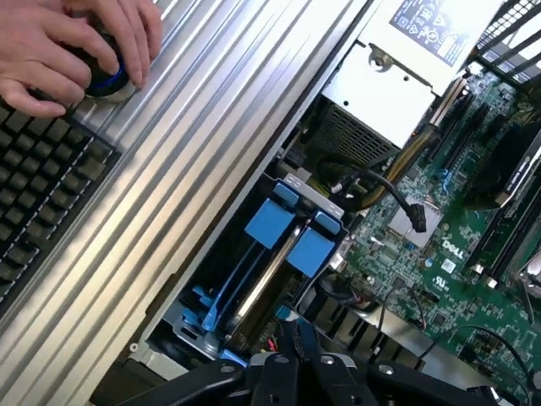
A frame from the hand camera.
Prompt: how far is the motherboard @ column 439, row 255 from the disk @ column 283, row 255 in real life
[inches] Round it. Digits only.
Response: 9

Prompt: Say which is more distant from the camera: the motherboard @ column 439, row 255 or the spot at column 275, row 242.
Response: motherboard @ column 439, row 255

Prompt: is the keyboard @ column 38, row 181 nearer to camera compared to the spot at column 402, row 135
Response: no

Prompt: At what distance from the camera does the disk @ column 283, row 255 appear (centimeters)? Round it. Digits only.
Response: 22

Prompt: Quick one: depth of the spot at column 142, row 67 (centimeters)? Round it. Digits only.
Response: 35

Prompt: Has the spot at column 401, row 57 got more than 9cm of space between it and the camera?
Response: yes

